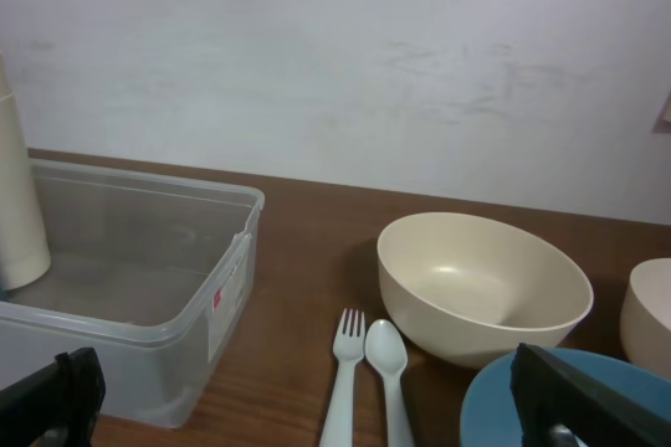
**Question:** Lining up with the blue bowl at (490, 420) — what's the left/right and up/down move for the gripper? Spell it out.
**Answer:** Eleven centimetres to the right, thirteen centimetres down

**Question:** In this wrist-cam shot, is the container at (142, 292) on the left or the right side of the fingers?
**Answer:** Left

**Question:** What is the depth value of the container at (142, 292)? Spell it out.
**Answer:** Thirty-eight centimetres

